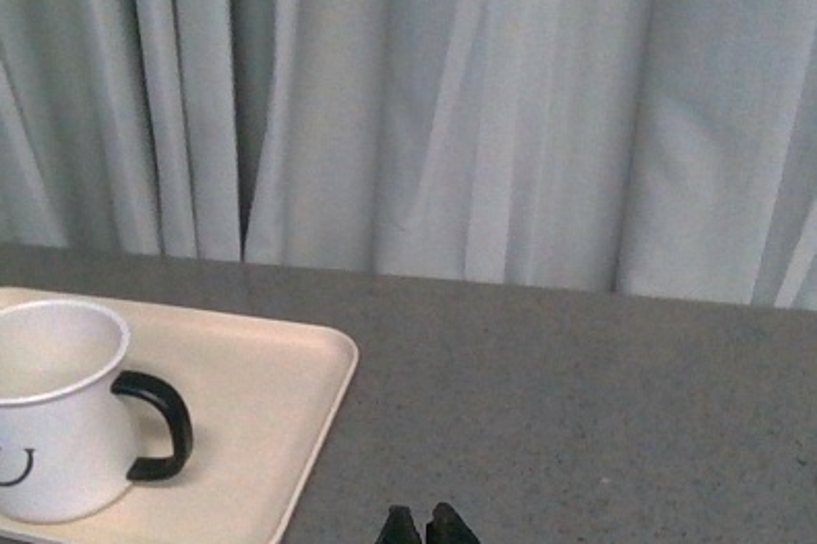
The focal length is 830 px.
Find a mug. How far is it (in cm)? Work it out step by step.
Location: (32, 375)
Edges: (18, 304), (109, 501)
Size in pixels = √((109 − 18)² + (501 − 304)²) = 217 px
True size ≈ 11.6 cm
Distance from the camera = focal length × true size / size in pixels = 830 × 11.6 / 217 = 44.4 cm
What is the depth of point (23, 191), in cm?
68.9
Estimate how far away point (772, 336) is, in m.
0.582
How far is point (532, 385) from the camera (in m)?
0.535
